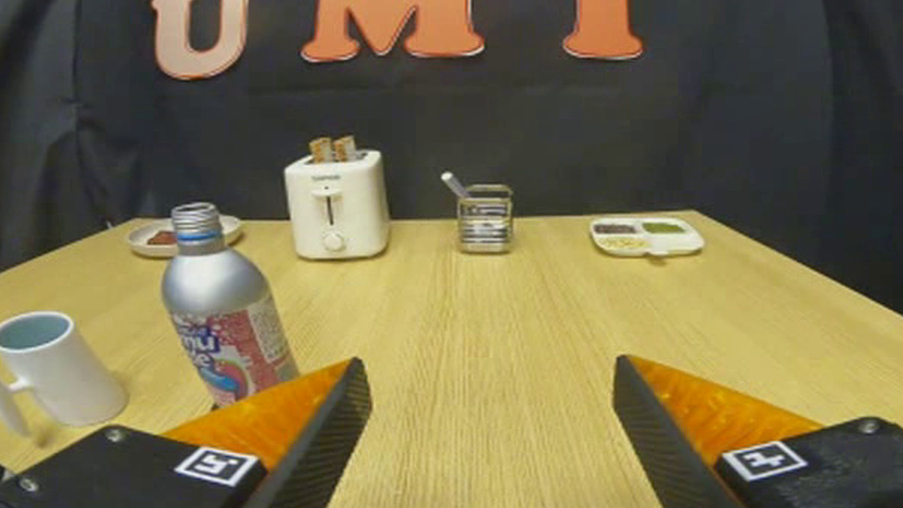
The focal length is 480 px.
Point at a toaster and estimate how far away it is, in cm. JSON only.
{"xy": [336, 204], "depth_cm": 70.8}
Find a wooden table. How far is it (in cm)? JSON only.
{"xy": [464, 343], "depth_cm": 43.5}
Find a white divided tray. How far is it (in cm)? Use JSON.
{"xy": [645, 234], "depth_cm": 72.2}
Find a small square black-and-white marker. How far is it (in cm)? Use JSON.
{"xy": [215, 464], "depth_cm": 6.9}
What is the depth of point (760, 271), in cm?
53.9
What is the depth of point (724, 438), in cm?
8.6
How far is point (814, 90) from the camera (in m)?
0.817
